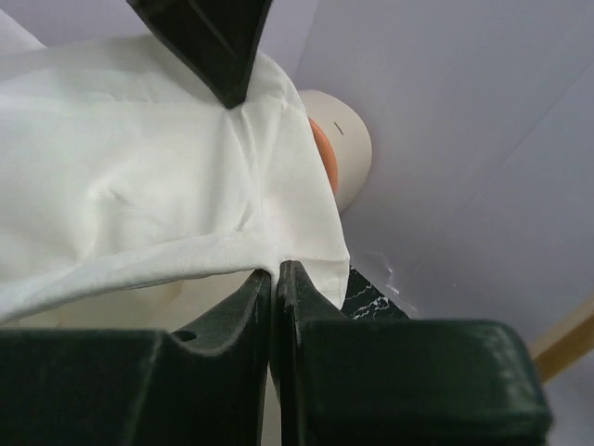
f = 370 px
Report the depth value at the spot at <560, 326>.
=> about 26.6 centimetres
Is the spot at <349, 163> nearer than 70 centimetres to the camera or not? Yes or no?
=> yes
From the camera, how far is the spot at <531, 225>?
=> about 51.5 centimetres
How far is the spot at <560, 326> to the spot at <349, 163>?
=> about 35.0 centimetres
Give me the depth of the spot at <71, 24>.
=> about 42.5 centimetres
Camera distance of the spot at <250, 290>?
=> about 11.2 centimetres
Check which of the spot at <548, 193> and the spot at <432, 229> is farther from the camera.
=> the spot at <432, 229>
